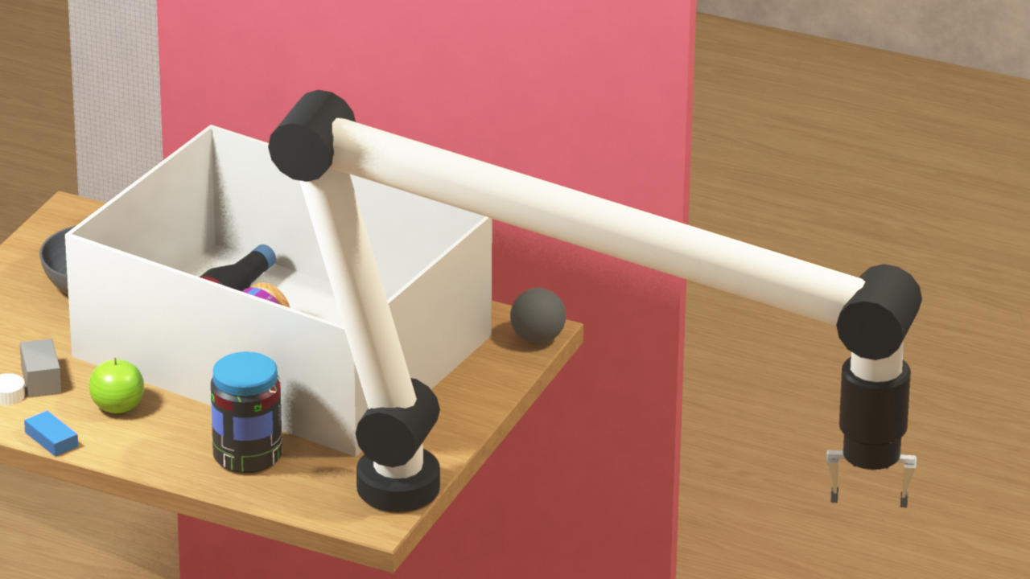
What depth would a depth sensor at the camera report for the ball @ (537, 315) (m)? ~5.10 metres.
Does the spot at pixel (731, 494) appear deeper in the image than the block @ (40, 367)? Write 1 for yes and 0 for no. 1
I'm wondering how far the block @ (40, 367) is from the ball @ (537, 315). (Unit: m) ~0.59 metres.
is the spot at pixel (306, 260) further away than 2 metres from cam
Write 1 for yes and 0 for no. 1
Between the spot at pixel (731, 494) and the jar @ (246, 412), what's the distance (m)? ~1.57 metres.
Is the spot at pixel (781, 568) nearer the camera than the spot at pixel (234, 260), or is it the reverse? The spot at pixel (234, 260).
